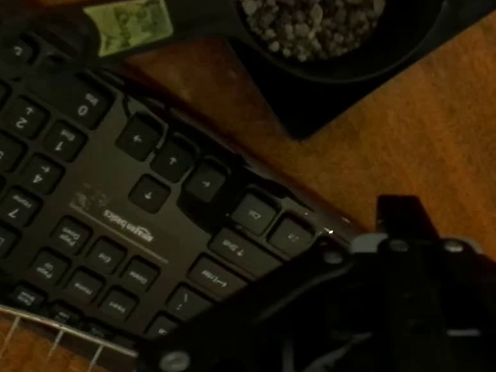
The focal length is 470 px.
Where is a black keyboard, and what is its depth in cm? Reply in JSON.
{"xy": [90, 214], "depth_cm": 23.1}
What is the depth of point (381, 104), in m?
0.253
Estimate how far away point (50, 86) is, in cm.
21.5
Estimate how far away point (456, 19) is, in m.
0.230
